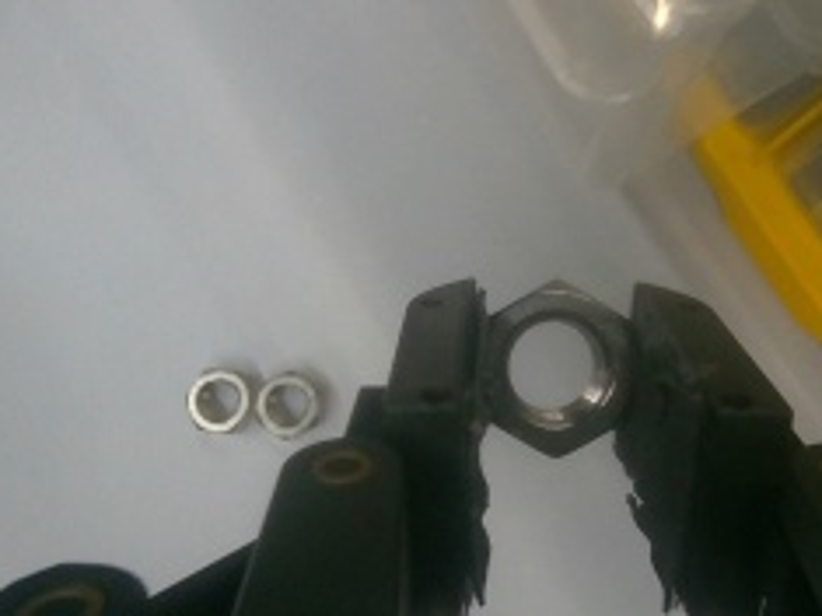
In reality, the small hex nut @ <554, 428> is 2 centimeters wide.
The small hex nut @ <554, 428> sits 9 centimeters from the camera.
